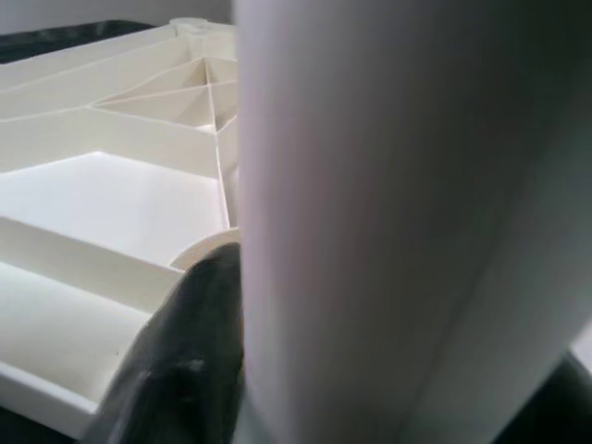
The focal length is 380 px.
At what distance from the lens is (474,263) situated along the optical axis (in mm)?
57

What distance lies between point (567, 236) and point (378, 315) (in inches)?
1.28

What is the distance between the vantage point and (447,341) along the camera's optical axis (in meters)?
0.063

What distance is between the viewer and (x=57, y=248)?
0.135m

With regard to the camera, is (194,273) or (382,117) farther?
(194,273)

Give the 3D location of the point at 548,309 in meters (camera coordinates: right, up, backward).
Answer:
(0.044, -0.017, -0.066)

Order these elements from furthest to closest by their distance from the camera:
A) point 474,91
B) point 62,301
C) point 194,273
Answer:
point 62,301, point 194,273, point 474,91

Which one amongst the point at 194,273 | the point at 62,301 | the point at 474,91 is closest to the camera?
the point at 474,91

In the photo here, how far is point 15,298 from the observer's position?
0.431 ft

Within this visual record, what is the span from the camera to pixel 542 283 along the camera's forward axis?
0.063 m

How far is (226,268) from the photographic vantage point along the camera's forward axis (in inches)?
2.87

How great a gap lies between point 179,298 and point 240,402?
21 mm

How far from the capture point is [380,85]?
43 mm

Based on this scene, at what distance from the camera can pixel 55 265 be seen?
13.8cm

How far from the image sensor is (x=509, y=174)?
52 mm

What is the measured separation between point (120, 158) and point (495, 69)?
0.721 feet

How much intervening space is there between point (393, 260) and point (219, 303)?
31 millimetres

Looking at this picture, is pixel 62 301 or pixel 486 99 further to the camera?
pixel 62 301

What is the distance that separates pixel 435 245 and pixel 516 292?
0.064ft

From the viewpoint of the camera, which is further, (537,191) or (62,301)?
(62,301)

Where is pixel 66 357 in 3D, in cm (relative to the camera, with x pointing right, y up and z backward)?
(-7.2, -4.5, -11.6)

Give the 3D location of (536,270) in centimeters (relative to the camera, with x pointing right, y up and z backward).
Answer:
(3.9, -0.9, -6.1)

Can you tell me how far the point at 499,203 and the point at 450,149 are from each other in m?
0.012
